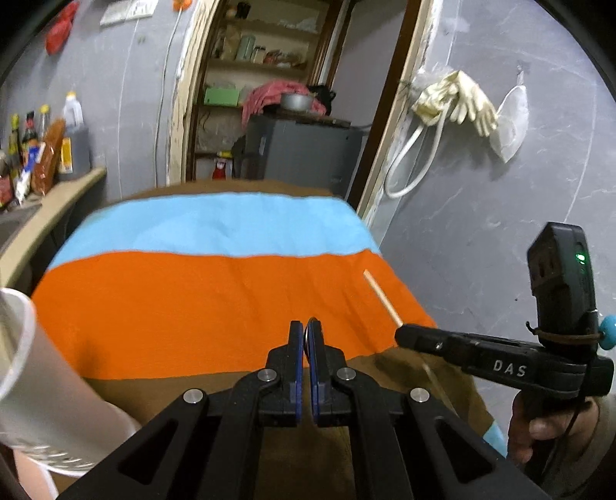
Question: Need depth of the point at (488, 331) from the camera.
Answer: roughly 54.9 cm

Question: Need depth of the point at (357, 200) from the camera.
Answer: roughly 94.9 cm

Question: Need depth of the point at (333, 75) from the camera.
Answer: roughly 132.7 cm

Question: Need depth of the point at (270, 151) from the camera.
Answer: roughly 96.6 cm

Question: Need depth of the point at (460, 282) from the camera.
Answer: roughly 65.8 cm

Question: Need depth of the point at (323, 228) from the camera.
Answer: roughly 37.7 cm

